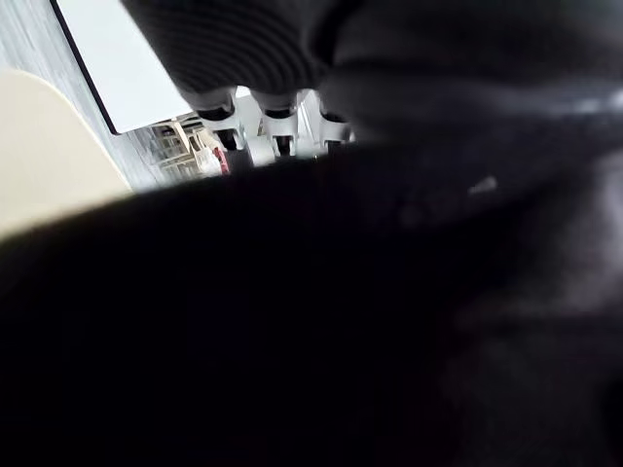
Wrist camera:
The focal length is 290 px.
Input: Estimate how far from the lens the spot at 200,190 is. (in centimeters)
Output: about 7.2 cm
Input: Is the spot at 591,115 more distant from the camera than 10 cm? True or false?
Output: false
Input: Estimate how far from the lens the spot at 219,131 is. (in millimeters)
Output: about 108 mm
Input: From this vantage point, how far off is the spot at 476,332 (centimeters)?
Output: about 5.2 cm
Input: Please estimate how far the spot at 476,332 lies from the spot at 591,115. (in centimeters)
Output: about 4.1 cm
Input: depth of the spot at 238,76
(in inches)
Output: about 2.2 in
